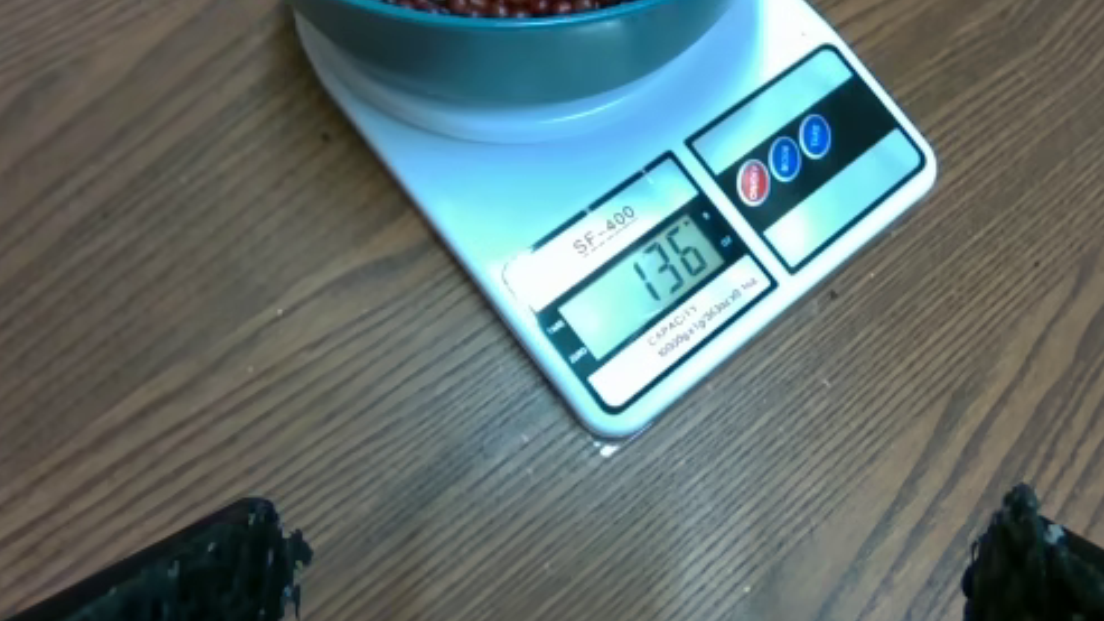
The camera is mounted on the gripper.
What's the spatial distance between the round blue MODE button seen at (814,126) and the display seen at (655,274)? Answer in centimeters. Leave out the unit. 7.7
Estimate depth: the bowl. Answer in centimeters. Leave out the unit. 16.9
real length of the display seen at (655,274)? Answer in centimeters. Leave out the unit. 5.1
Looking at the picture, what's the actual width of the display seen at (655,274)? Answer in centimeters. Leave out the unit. 2.1
